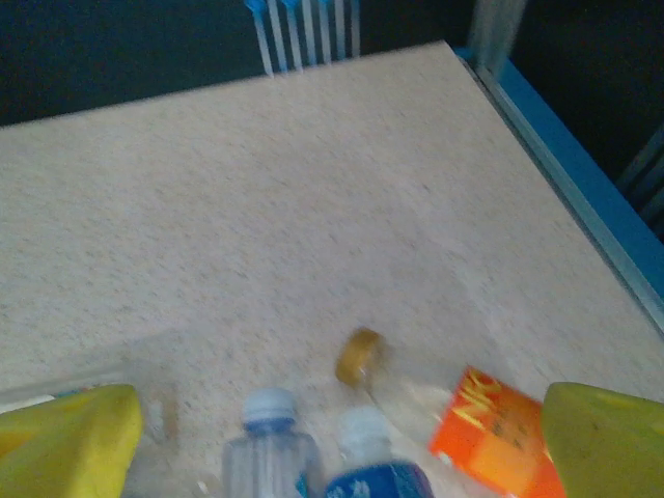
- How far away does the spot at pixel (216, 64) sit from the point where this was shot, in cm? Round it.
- 47 centimeters.
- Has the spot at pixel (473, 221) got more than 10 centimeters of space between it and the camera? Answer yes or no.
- Yes
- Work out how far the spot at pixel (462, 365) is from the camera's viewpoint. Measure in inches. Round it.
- Somewhere near 12 inches.
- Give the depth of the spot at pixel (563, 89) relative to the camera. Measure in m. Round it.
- About 0.42 meters from the camera.
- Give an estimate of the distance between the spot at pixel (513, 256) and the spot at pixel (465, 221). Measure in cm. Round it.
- That's roughly 5 centimeters.
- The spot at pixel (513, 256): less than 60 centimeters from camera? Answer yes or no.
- Yes
